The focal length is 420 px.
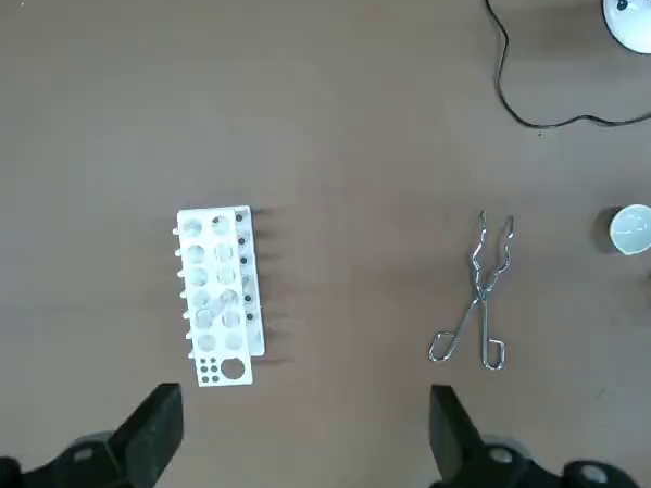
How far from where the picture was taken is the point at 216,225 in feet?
1.685

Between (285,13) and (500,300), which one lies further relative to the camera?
(500,300)

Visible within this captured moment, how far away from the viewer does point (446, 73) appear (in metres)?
0.561

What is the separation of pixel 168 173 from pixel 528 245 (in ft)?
1.693

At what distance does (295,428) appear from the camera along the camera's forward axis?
0.645 m

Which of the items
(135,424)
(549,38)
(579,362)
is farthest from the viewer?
(579,362)

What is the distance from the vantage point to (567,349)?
613 millimetres

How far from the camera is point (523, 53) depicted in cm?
55.4

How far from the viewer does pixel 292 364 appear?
2.065ft

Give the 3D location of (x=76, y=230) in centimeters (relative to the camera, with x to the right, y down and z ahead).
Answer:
(-35.8, -1.9, 60.9)

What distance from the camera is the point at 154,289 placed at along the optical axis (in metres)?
0.618

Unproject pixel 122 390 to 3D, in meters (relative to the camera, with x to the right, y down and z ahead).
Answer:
(-0.313, 0.226, 0.644)

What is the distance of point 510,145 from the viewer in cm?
57.2

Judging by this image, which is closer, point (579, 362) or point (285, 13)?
point (285, 13)

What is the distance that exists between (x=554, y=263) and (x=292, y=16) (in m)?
0.494

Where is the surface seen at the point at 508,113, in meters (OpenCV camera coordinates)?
(0.246, -0.176, 0.566)

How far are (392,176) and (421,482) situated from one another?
1.570 feet

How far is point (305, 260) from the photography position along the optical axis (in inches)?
23.81

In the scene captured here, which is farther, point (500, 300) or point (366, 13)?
point (500, 300)

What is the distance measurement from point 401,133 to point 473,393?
15.74 inches

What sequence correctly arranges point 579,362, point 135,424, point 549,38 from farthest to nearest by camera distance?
point 579,362 > point 549,38 > point 135,424

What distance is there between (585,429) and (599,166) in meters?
0.397

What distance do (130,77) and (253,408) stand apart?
50.5 centimetres
